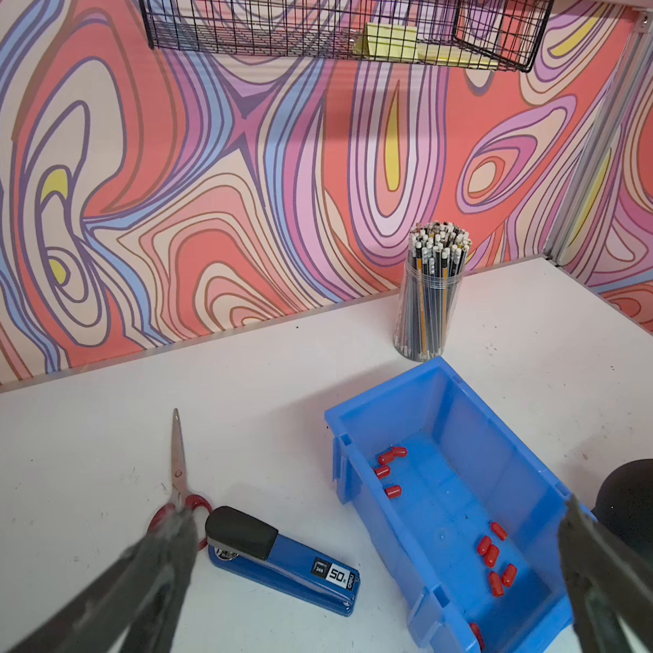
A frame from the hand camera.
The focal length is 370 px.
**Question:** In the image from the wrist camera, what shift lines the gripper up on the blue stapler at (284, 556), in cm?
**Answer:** Left: 7.9 cm / down: 23.4 cm

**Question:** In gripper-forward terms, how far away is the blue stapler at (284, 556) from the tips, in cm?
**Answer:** 13.9 cm

